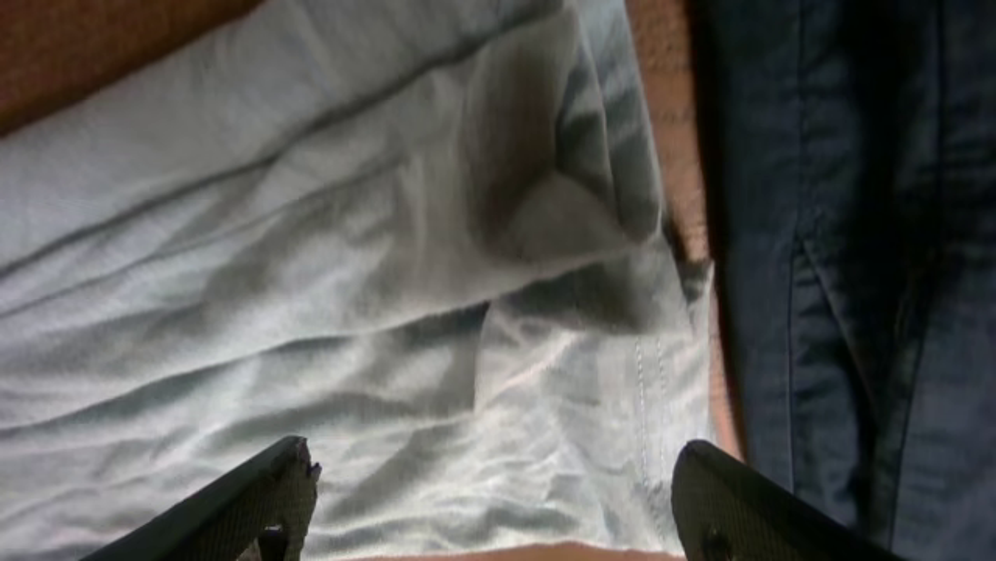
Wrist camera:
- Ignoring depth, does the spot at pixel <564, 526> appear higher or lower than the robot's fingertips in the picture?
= lower
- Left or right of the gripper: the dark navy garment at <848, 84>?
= right
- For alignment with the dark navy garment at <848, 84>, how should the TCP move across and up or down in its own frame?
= 0.067 m right, 0.065 m up
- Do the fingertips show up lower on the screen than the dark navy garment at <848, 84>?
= yes
